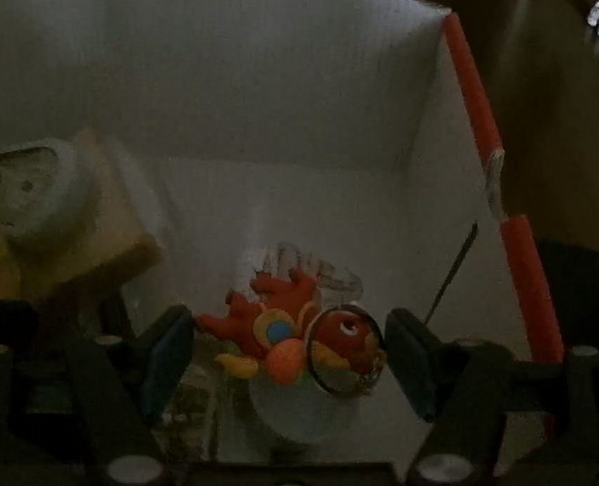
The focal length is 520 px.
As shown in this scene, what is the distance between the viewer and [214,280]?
9.77 inches

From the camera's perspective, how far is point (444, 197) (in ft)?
0.711

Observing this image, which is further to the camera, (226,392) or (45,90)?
(45,90)

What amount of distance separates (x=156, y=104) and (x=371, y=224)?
0.425ft

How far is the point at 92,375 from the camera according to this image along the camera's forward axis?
0.082 m

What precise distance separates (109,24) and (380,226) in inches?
6.71

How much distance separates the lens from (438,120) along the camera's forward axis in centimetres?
22.7

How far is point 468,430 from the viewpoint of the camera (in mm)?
68

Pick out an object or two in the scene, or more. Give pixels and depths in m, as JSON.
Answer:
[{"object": "tan slab", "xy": [106, 208], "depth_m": 0.202}, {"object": "red toy", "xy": [296, 334], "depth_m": 0.144}]

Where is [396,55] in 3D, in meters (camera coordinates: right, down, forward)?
(0.046, -0.088, 0.234)

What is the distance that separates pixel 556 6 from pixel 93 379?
2554 mm

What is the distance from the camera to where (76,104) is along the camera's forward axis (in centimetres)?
25.9

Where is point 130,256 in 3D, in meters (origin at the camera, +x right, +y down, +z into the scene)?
(-0.067, 0.006, 0.201)

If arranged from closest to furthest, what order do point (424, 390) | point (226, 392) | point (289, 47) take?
point (424, 390), point (226, 392), point (289, 47)

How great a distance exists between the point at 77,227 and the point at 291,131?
128mm

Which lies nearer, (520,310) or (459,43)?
(520,310)

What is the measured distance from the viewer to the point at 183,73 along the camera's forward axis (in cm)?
24.6

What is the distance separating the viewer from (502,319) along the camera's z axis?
0.492 ft
